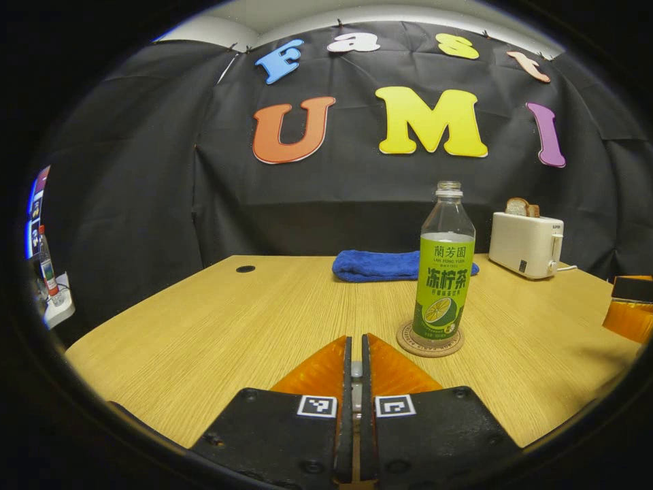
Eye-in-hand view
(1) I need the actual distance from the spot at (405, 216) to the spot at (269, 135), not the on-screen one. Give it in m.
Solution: roughly 0.540 m
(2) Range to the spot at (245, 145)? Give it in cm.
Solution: The spot at (245, 145) sits about 66.1 cm away.
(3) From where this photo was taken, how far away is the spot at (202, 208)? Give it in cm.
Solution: The depth is 71.1 cm.
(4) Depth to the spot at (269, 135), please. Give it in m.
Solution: Depth: 0.641 m.
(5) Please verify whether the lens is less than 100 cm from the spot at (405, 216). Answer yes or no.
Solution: yes
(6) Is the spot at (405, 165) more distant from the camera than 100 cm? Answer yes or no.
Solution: no
